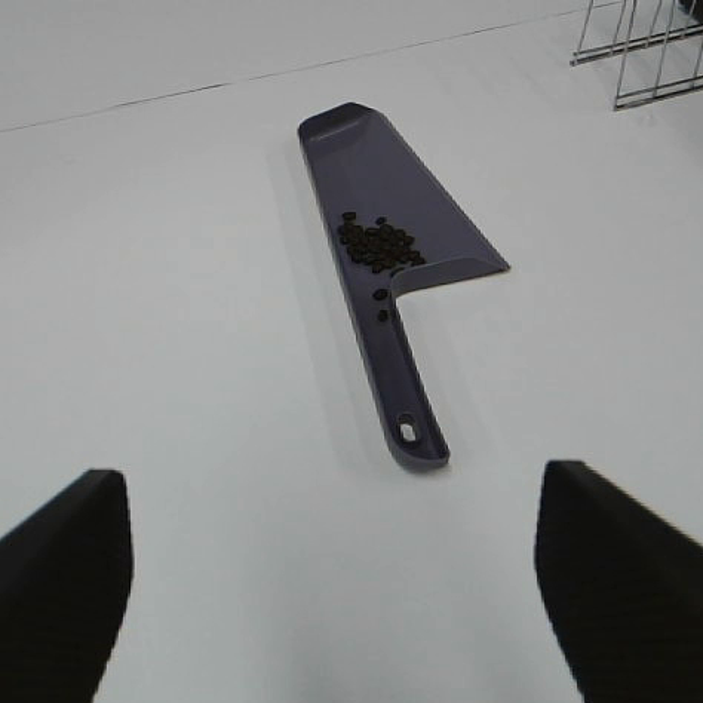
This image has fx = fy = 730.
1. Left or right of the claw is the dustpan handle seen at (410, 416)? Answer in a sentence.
For alignment with the dustpan handle seen at (410, 416), the direction of travel is right.
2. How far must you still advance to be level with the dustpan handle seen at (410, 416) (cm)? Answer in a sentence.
Depth-wise, along the approach, the dustpan handle seen at (410, 416) lies in front of the fingers by 26.3 cm.
